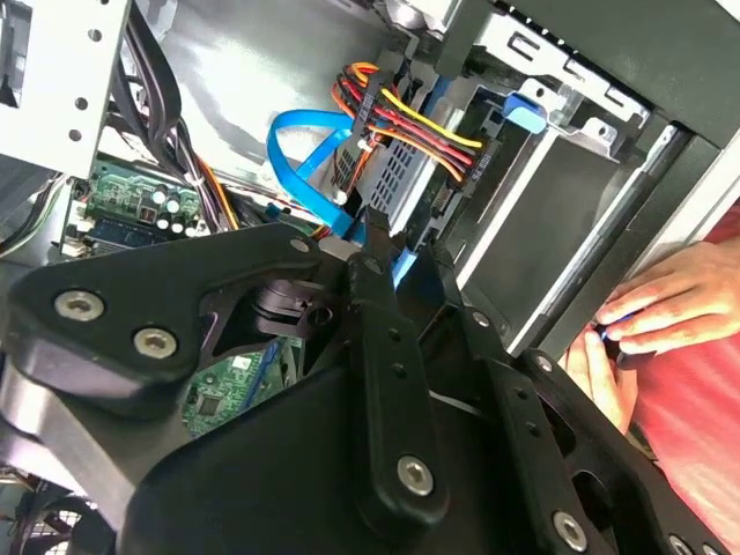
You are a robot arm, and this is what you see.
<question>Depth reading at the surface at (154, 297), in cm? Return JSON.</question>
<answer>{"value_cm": 7.8}</answer>
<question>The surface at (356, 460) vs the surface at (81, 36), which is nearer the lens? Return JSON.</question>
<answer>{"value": "surface at (356, 460)"}</answer>
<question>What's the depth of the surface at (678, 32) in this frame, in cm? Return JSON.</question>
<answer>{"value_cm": 15.8}</answer>
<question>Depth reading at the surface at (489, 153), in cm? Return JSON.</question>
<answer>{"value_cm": 17.8}</answer>
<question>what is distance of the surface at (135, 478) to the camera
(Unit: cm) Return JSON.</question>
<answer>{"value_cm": 6.1}</answer>
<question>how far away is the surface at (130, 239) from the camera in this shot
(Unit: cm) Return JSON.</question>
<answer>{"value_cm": 28.9}</answer>
